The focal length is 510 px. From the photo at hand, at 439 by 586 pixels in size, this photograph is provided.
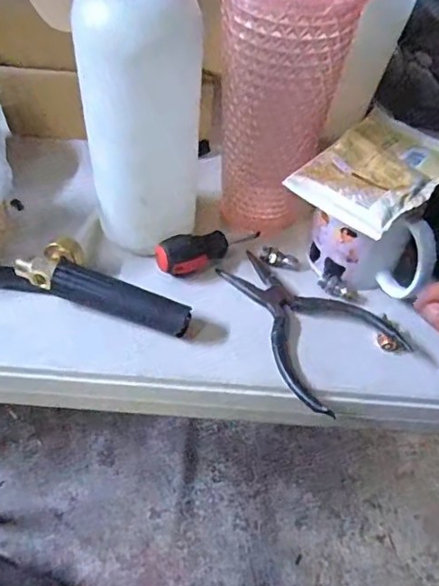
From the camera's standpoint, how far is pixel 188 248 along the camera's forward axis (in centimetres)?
43.1

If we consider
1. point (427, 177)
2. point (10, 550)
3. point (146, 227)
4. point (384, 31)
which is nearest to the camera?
point (427, 177)

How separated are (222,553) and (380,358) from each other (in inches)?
28.28

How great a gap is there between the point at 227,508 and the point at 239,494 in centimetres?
3.7

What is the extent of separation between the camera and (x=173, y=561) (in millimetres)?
938

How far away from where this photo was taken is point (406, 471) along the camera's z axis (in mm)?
1061

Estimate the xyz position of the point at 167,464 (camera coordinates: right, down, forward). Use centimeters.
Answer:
(-10.8, 35.6, 103.9)

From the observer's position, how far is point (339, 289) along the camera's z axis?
0.430 m

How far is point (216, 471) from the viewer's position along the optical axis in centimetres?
105.0

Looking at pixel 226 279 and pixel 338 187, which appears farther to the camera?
pixel 226 279

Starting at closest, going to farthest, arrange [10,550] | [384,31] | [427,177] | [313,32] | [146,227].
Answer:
1. [313,32]
2. [427,177]
3. [146,227]
4. [384,31]
5. [10,550]

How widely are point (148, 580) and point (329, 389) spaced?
737 millimetres

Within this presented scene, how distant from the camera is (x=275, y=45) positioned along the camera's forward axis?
13.59 inches

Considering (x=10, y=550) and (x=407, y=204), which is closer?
(x=407, y=204)

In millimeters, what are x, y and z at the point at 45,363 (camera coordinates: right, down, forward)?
(-132, 54, 386)

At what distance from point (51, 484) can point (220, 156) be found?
811mm

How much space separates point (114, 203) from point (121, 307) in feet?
0.278

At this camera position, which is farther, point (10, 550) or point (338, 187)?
point (10, 550)

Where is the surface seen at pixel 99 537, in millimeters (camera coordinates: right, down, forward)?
(-233, 475, 962)

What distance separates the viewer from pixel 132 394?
0.391 m

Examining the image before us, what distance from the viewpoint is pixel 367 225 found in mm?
353

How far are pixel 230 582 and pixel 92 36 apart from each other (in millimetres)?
919

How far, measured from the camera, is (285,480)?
104.6 cm
